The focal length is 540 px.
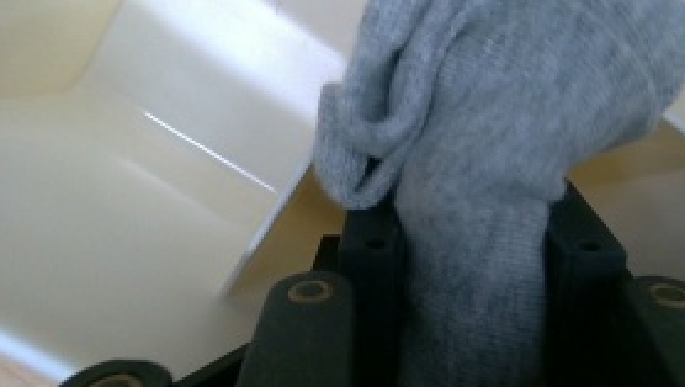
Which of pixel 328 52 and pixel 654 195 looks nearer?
pixel 654 195

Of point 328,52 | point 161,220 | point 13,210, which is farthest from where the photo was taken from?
point 328,52

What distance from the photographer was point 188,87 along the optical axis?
0.134 metres

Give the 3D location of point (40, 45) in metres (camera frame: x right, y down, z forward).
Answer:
(-0.059, -0.029, 0.114)

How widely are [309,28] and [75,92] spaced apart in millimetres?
56

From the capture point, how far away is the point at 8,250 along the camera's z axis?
0.077m

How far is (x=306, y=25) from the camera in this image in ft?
0.423

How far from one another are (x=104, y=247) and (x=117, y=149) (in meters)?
0.037

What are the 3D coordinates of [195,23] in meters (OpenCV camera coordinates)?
(-0.034, -0.040, 0.131)

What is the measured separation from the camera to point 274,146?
13.6cm

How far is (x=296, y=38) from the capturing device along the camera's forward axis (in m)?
0.130

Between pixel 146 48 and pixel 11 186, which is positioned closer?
pixel 11 186

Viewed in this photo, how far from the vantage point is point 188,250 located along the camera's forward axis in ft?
0.338

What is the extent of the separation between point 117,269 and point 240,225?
39 millimetres

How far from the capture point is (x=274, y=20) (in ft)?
0.424

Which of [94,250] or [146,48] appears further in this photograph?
[146,48]

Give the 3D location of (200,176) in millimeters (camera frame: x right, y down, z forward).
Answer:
(-32, -4, 130)

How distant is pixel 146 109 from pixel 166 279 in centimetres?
5.9

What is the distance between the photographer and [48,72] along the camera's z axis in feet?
0.400

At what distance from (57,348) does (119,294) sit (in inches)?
0.80

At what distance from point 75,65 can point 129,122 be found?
0.017 metres

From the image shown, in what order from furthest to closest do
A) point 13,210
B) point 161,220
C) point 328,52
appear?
1. point 328,52
2. point 161,220
3. point 13,210

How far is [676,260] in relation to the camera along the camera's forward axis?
8.3 cm
